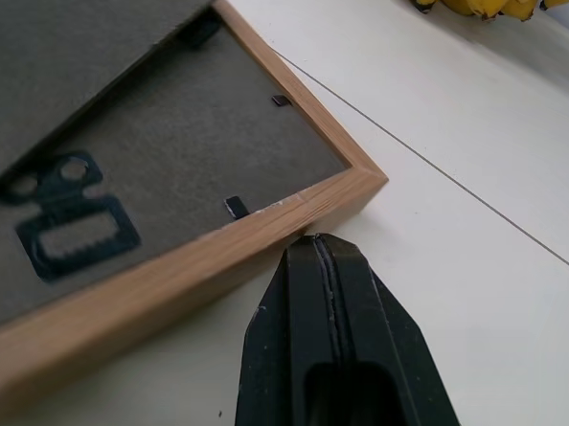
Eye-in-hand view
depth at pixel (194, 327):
0.091 metres
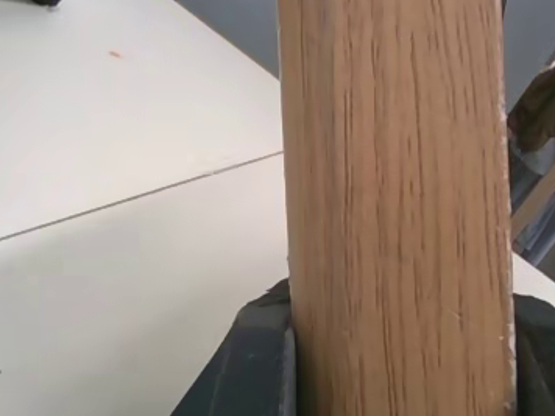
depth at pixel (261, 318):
0.085 metres
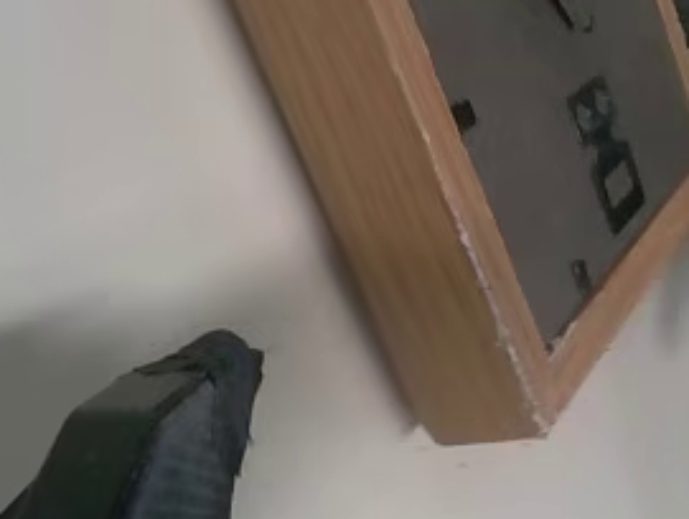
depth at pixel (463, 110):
0.153 metres
